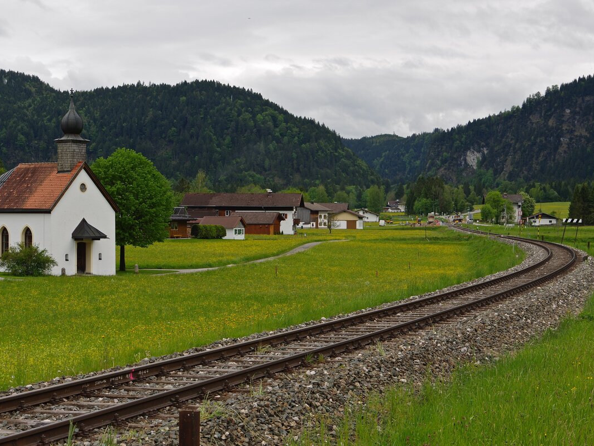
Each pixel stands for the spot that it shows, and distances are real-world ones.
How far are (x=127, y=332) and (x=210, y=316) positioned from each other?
13.0 feet

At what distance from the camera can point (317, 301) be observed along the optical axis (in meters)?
27.0

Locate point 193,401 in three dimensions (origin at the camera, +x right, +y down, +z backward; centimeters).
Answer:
(-173, 299, -1073)

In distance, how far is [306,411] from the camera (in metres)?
10.4

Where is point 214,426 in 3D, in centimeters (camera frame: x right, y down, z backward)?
(-116, 283, -893)

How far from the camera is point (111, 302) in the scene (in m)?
27.4

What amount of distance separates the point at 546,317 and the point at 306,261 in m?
34.3

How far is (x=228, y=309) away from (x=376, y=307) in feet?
19.5

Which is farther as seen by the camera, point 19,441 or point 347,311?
point 347,311

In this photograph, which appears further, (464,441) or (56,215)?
(56,215)

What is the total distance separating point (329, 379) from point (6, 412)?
5.46 meters

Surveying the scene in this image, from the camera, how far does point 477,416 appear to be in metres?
9.13

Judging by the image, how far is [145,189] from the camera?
1839 inches

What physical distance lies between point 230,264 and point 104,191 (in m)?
12.2

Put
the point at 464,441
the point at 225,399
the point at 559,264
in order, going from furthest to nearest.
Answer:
the point at 559,264
the point at 225,399
the point at 464,441

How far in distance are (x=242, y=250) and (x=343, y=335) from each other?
5154 cm

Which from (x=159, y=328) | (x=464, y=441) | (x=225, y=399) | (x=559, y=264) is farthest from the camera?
(x=559, y=264)

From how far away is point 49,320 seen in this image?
22.6 m

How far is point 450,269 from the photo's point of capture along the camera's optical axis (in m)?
47.6

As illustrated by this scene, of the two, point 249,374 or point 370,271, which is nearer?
point 249,374

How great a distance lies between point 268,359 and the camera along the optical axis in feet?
46.0

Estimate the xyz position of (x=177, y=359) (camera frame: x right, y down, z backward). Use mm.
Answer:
(-2481, 2830, -13333)

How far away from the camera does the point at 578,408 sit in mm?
9385
